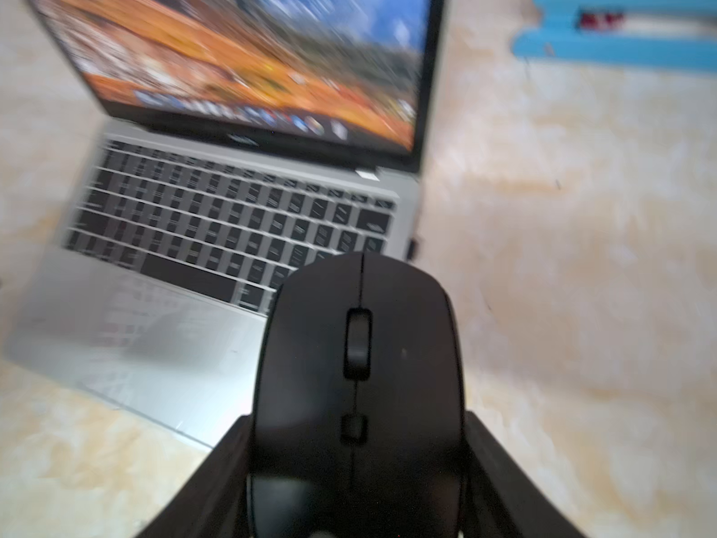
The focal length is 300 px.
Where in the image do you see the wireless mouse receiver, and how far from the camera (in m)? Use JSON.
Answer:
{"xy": [413, 248], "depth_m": 0.226}

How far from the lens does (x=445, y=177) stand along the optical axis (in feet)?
0.772

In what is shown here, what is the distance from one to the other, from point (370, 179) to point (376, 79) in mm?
67

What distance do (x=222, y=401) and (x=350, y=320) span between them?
17.9 cm

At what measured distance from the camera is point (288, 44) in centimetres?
18.6

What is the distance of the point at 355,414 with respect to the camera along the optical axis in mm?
81

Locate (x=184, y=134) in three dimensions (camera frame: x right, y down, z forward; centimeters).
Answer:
(-16.1, -11.6, 27.5)

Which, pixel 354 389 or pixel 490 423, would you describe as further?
pixel 490 423

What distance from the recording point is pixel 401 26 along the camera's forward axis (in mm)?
160

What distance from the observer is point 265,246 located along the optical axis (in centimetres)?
23.7

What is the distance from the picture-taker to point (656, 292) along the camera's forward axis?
0.199 m

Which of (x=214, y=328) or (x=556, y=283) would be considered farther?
(x=214, y=328)

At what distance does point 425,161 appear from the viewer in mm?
240

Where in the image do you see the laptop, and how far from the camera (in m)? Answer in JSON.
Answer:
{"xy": [178, 369], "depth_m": 0.229}

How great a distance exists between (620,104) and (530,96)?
0.204 ft

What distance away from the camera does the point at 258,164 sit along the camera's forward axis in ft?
0.830

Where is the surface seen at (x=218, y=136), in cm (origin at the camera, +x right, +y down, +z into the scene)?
(-12.4, -11.0, 26.4)

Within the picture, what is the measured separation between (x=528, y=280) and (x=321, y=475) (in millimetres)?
189

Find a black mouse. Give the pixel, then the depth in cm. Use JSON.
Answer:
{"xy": [357, 345], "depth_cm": 8.5}

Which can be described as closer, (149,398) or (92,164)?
(149,398)
